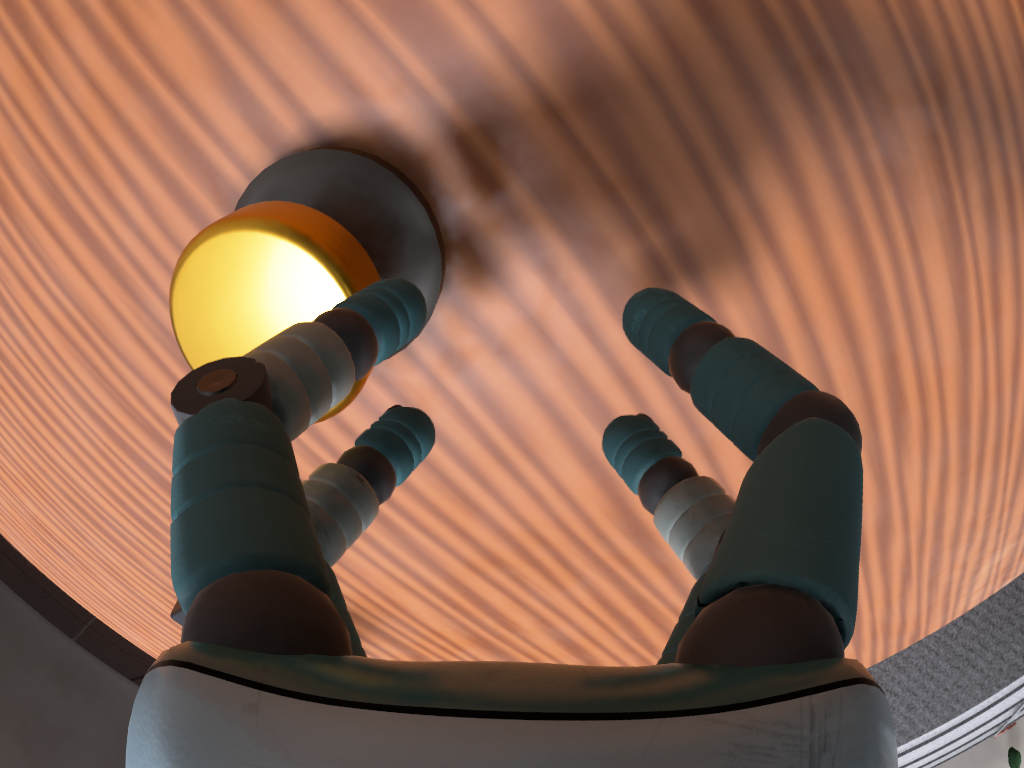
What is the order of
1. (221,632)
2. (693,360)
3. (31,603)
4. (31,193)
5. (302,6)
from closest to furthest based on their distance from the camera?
(221,632) < (693,360) < (302,6) < (31,193) < (31,603)

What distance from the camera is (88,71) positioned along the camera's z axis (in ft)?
0.432

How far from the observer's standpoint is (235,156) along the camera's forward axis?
0.158 metres

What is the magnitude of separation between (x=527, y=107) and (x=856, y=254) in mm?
141

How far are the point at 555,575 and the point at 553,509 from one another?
0.058 metres

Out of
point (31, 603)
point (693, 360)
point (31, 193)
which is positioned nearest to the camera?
point (693, 360)

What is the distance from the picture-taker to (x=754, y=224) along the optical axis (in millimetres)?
166

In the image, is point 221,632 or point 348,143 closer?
point 221,632

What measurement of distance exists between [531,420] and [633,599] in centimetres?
15.7

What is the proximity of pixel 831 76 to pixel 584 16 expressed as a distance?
0.091 m

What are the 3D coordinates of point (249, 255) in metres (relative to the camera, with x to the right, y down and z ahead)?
(-0.068, -0.033, 0.116)

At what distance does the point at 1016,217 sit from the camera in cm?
14.4

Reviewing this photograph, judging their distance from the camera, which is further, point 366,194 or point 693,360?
point 366,194

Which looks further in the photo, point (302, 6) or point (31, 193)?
point (31, 193)

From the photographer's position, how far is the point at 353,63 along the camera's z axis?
5.56 inches

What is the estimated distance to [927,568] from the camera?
286mm

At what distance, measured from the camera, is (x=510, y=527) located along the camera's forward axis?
25.7 cm

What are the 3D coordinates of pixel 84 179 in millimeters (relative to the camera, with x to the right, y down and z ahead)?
(-196, -94, 159)

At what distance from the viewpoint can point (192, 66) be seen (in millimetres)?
137

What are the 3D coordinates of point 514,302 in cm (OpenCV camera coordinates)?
(0.1, -3.1, 18.9)

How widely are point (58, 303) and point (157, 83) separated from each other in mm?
141

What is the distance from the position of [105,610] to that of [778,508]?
650 millimetres

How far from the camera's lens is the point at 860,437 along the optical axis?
0.070 metres
